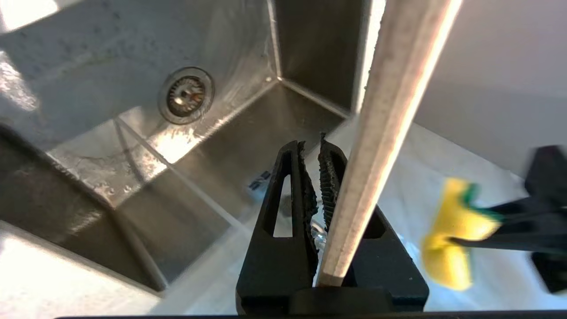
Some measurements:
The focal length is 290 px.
The distance between the lens and the sponge seen at (456, 230) is 19.8 cm.
Of the pair the spot at (122, 288) and the spot at (175, 256), the one farther out is the spot at (175, 256).
From the viewpoint of this photo, the spot at (112, 177) is 51.4 cm away.
